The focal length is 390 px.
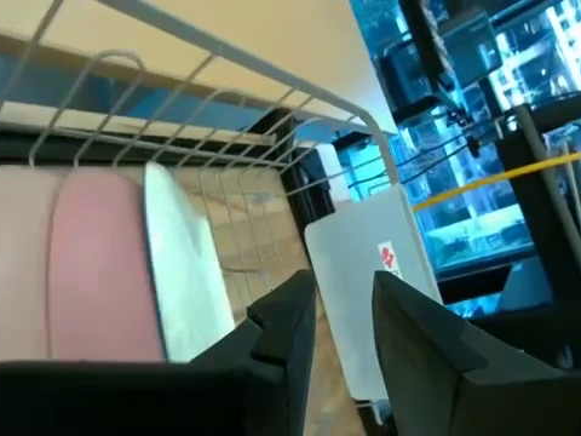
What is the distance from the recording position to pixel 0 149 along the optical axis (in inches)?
9.32

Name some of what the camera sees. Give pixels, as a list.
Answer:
- pale plastic tub (370,285)

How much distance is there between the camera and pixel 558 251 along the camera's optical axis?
690 mm

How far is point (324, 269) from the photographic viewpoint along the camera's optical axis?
40.7cm

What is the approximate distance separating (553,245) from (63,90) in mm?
773

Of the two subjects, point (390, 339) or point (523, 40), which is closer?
point (390, 339)

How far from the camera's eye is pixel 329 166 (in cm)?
59.2

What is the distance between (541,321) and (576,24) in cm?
285.8

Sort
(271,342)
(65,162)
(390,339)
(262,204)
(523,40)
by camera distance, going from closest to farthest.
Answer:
(271,342), (390,339), (65,162), (262,204), (523,40)

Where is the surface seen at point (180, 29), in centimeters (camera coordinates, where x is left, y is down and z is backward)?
(5.7, -9.8, -20.5)

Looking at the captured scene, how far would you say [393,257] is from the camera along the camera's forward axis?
1.198 feet

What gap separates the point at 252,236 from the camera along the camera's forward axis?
0.406 meters

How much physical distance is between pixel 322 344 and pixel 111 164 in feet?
0.937

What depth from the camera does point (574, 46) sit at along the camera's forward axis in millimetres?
2616

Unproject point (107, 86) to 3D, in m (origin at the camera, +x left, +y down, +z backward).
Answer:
(0.152, -0.109, -0.326)

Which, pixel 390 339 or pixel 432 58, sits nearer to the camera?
pixel 390 339

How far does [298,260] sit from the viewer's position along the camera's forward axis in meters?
0.457

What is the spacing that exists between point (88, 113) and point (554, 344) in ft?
2.506
